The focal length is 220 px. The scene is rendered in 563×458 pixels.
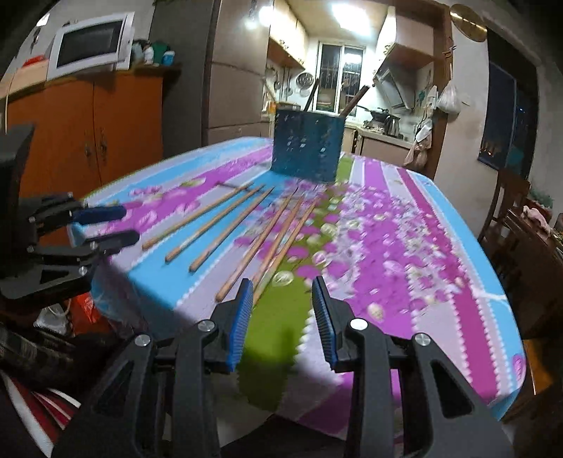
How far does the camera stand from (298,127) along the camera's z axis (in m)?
0.384

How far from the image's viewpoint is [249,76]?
1049mm

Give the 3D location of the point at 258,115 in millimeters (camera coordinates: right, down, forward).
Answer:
(-167, -794, 1306)

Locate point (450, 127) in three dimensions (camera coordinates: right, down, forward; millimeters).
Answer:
(1186, -749, 1038)

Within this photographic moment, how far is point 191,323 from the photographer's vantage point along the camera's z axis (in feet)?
0.486

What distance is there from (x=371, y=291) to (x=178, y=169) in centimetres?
46.8

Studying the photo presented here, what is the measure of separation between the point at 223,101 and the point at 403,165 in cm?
141.4

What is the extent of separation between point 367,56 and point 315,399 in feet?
13.389

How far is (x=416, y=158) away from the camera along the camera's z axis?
52.73 inches

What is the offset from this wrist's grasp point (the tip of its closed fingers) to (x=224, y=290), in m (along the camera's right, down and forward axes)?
(-0.050, 0.011, 0.043)

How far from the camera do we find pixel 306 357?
13.3cm

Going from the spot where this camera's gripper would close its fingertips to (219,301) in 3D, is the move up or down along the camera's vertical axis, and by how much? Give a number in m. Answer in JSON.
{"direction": "down", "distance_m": 0.020}

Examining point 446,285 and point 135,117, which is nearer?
point 446,285

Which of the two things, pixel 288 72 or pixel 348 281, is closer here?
pixel 348 281

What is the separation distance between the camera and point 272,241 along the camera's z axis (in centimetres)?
24.6

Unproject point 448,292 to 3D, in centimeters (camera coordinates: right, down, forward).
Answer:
(19.1, 6.9, 18.8)

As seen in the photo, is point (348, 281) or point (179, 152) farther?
point (179, 152)

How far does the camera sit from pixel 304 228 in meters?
0.275

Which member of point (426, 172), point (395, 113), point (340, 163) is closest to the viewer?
point (340, 163)

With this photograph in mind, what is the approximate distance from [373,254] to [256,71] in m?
1.378

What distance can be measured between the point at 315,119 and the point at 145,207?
1.094 feet

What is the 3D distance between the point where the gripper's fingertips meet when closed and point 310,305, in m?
0.056

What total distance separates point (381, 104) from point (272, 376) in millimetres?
3715

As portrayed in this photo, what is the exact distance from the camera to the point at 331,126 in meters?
0.359

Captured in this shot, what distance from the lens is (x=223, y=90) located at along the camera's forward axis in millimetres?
908

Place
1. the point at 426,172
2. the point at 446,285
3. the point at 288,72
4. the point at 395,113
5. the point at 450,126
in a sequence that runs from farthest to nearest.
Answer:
the point at 288,72, the point at 395,113, the point at 426,172, the point at 450,126, the point at 446,285

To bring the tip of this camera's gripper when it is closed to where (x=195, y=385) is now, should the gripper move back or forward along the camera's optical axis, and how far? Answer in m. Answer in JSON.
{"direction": "back", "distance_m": 0.081}
